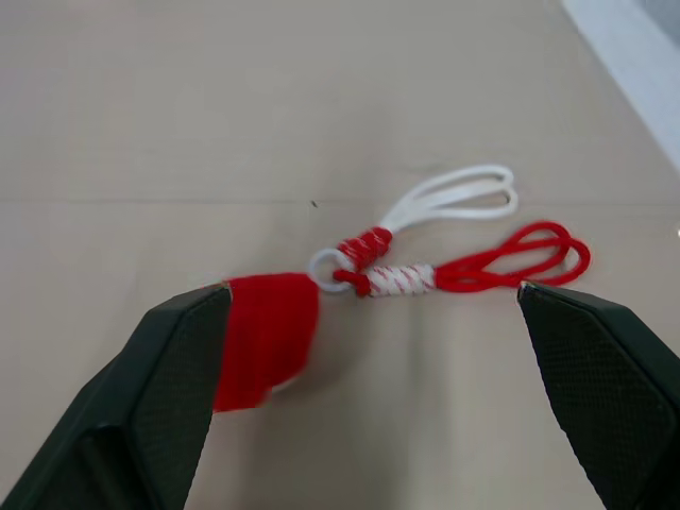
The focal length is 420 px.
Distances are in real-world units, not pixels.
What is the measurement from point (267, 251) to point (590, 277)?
16.1cm

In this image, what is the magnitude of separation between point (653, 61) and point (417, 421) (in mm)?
361

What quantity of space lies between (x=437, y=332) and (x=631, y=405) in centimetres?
12.5

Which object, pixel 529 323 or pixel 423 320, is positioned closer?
pixel 529 323

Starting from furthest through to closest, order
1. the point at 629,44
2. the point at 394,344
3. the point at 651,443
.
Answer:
the point at 629,44, the point at 394,344, the point at 651,443

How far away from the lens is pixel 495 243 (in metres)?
0.216

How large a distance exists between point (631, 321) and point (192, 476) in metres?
0.081

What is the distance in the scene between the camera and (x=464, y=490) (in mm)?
152

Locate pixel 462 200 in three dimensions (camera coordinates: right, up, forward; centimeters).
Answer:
(7.2, 3.0, 23.3)

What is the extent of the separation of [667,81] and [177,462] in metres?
0.415

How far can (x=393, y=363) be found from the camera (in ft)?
0.595

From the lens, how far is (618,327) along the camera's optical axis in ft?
0.230

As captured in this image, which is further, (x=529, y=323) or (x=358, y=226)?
(x=358, y=226)

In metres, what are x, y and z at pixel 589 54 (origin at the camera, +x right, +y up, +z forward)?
(0.209, 0.164, 0.339)

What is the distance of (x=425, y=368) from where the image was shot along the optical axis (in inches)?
7.09

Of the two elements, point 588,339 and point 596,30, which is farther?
point 596,30

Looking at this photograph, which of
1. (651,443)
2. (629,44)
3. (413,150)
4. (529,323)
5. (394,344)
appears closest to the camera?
(651,443)

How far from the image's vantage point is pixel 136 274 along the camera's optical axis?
208 mm

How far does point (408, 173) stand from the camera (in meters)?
0.247

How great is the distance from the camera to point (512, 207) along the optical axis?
0.745 ft

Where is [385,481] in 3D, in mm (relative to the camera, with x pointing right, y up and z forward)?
(19, -85, 155)

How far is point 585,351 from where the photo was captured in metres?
0.075

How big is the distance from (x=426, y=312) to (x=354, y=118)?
5.79 inches
